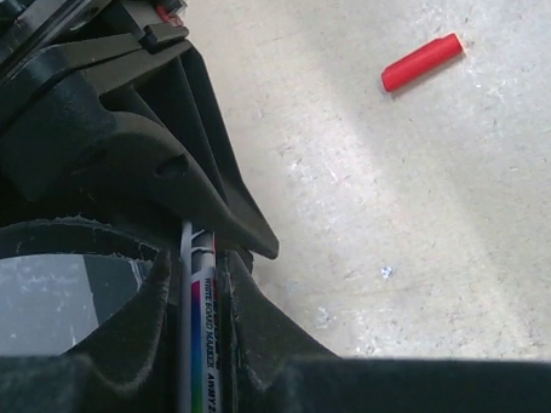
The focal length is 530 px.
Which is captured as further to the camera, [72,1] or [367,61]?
[367,61]

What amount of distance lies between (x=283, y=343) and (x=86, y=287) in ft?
1.09

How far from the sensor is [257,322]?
0.10 meters

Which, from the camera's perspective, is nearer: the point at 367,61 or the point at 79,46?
the point at 79,46

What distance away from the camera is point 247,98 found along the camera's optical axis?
34.3 centimetres

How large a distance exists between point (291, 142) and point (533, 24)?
13.7cm

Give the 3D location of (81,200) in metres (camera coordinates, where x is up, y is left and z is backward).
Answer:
(0.002, 0.049, -0.129)

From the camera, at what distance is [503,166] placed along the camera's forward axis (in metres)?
0.27

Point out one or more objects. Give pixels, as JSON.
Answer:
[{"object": "marker", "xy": [202, 393]}]

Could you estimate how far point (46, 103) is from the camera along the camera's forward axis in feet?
0.29

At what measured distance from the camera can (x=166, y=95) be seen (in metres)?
0.16

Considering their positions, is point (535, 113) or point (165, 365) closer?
point (165, 365)

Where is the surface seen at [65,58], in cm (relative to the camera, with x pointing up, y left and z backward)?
(2.6, 3.7, -8.8)

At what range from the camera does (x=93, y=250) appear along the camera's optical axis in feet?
0.47

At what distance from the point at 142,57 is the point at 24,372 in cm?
10.6

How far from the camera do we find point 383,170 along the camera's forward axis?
299 millimetres

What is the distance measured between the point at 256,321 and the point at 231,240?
7.3 cm

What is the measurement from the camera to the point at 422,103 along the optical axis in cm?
29.3
